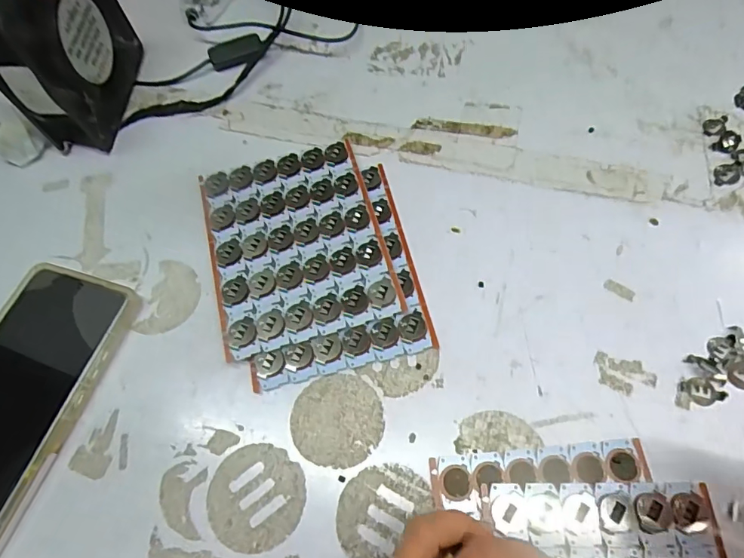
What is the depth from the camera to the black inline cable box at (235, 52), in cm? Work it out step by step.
Opposite edges: (209, 61), (263, 43)
True size parallel to the image plane ≈ 4.9 cm
Apparent size = √((263 - 209)² + (61 - 43)²) = 57 px
Focal length ≈ 480 px
Depth = focal length · true size / apparent size = 480 · 4.9 / 57 = 41.3 cm
